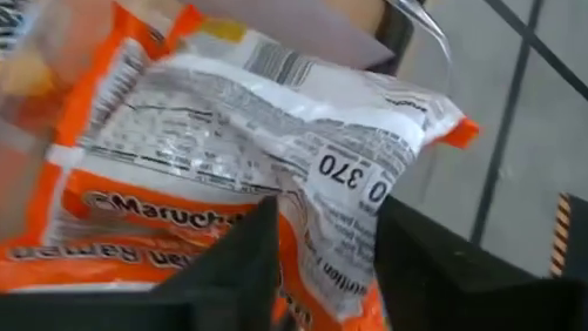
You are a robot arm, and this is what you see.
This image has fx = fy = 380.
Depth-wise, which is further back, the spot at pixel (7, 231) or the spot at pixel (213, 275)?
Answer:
spot at pixel (7, 231)
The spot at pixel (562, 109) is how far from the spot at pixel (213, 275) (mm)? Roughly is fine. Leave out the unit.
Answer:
2275
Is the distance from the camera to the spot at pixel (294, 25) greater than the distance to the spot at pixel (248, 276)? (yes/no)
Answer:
Yes
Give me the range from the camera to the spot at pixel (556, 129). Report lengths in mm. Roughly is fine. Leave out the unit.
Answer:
1855
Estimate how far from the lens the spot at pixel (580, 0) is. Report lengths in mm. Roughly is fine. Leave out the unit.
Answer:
2016
